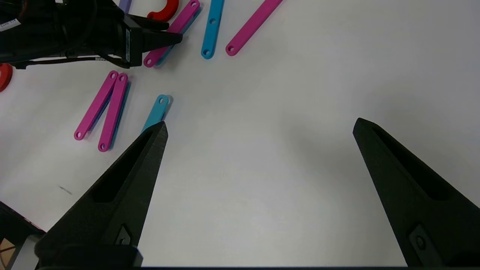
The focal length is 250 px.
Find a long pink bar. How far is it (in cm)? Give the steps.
Pixel: (95, 108)
Opposite edges: (77, 140), (116, 72)
Size in pixels = sqrt((116 - 77)^2 + (140 - 72)^2) = 78 px
True size: about 12.8 cm
Depth = focal length * true size / size in pixels = 250 * 12.8 / 78 = 41.0 cm
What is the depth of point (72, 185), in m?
0.394
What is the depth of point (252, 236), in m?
0.296
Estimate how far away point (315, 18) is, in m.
0.328
